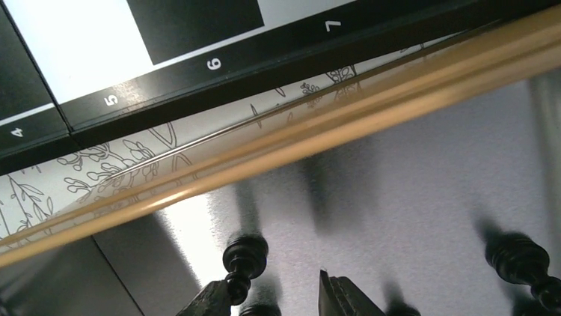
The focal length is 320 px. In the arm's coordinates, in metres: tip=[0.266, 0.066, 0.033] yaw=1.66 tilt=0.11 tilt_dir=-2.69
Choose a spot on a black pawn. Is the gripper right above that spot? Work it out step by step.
Black pawn: pixel (245, 254)
Spot straight below the gripper: (284, 253)
Gap right in the image: about -0.014 m
Gap up in the image: about 0.003 m
Image right, in the arm's axes = (cos(yaw), sin(yaw)) = (cos(1.66), sin(1.66)) = (-0.089, 0.996)
Image up, in the arm's axes = (-sin(yaw), cos(yaw)) = (-0.996, -0.089)
Move = gap right * image right + gap up * image up = -0.014 * (-0.089, 0.996) + 0.003 * (-0.996, -0.089) = (-0.002, -0.014) m
Goal = tip + move = (0.266, 0.066) + (-0.002, -0.014) = (0.264, 0.052) m
Length of the move = sqrt((-0.002)^2 + (-0.014)^2) = 0.014 m
Lined up (within 0.02 m)? 0.014 < 0.02, so yes
